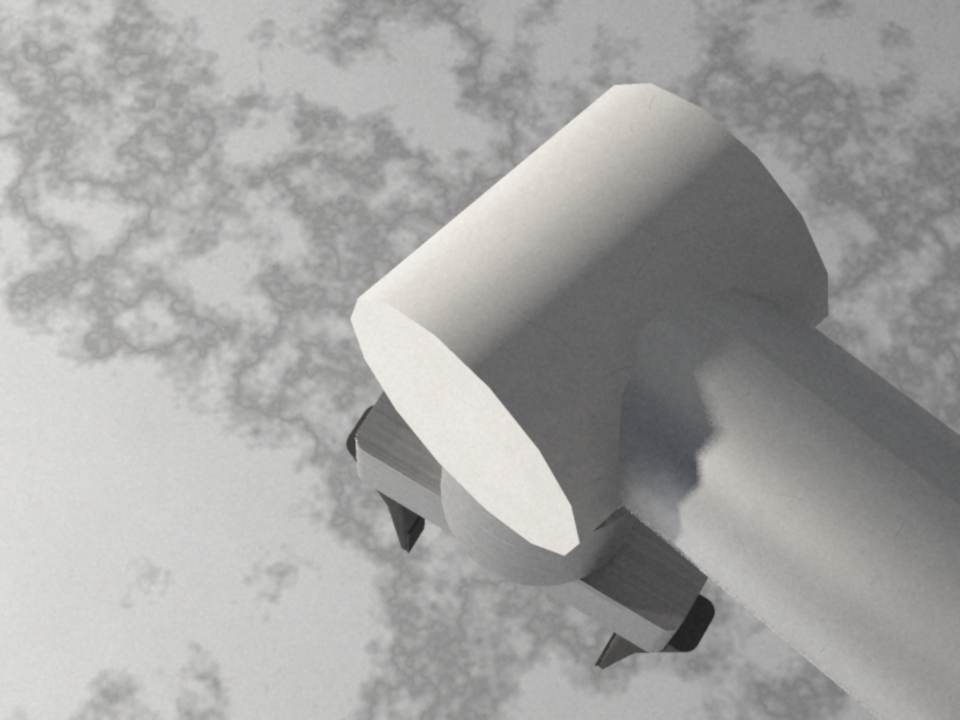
Question: Is pixel column 507, row 532 farther from the camera than pixel column 436, row 433, or is it the other way around?
Answer: Pixel column 507, row 532 sits farther back.

Question: quick q: pixel column 288, row 213 under 2000 millimeters from the cam? (yes/no)
Answer: Yes

Question: How far is pixel column 361, row 493 from me, looking through this camera in millimetres?
Answer: About 864 millimeters from the camera.

Question: Give me the direct distance from pixel column 247, row 646 to pixel column 288, row 213. Measure in millimetres.
Answer: Straight line: 200 millimeters.

Question: From the camera, how far is pixel column 109, row 261 in millimetres?
Answer: It's about 910 millimeters away.

Question: How far back from the lens is pixel column 247, row 646 in millimetres?
Answer: The depth is 836 millimeters.

